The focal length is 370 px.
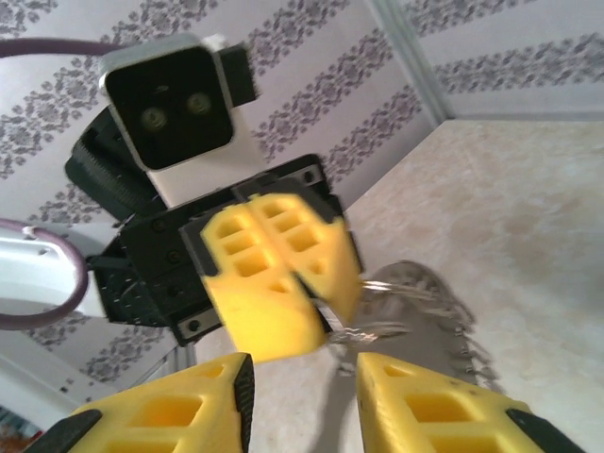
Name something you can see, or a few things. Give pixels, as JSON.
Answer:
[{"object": "keyring", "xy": [381, 330]}]

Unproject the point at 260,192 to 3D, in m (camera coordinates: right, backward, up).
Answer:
(-0.018, -0.156, 0.016)

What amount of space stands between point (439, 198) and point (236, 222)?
1.725 ft

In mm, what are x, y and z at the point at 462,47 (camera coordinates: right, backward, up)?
(291, -665, 331)

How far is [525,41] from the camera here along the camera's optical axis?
560 millimetres

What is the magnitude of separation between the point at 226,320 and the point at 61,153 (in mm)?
659

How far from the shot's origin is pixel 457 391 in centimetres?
7.0

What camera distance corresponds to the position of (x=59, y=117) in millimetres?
611

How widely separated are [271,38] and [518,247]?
54.9 cm

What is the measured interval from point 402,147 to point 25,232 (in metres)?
0.730

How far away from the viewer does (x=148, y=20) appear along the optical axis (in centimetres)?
61.3

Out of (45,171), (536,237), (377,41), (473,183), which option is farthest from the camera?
(377,41)

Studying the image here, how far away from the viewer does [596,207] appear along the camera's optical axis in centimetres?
40.9

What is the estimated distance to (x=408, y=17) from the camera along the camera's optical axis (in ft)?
2.361

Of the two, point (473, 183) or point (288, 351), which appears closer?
point (288, 351)

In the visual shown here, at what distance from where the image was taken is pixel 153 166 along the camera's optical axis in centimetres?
15.3

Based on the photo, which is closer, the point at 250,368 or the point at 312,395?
the point at 250,368

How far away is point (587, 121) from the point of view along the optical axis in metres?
0.551
